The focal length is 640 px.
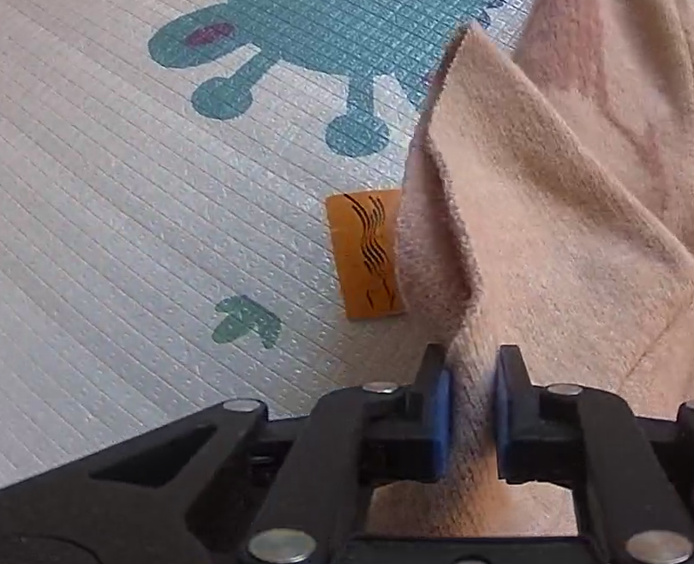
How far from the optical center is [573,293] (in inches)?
6.67

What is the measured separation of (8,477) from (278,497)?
0.179m

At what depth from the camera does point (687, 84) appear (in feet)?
0.820

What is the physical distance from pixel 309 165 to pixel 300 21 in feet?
0.315

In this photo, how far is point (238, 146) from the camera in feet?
0.898

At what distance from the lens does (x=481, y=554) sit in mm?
62

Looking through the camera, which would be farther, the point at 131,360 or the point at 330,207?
the point at 330,207

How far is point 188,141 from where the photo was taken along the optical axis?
27.3 cm

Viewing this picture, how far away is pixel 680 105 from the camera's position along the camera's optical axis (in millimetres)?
248

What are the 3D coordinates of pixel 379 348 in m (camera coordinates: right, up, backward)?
(0.012, -0.025, -0.236)

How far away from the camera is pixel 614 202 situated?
18.3 cm

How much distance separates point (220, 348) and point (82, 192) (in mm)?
94

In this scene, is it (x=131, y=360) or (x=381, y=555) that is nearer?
(x=381, y=555)

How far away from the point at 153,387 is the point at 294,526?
16.8 cm

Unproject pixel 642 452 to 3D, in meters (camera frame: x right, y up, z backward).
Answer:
(0.038, -0.024, -0.077)

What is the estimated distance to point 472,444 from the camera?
0.476ft

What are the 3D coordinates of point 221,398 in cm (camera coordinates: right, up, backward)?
(-4.6, -4.2, -22.3)

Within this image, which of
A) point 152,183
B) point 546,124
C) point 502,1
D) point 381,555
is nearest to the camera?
point 381,555

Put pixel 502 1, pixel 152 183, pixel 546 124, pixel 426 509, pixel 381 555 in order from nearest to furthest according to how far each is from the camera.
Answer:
pixel 381 555 → pixel 426 509 → pixel 546 124 → pixel 152 183 → pixel 502 1

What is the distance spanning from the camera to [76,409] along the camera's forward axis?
0.710 feet

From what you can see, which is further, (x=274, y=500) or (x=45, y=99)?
(x=45, y=99)

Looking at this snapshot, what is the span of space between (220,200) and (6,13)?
19.1 centimetres

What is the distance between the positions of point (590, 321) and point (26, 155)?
245 millimetres
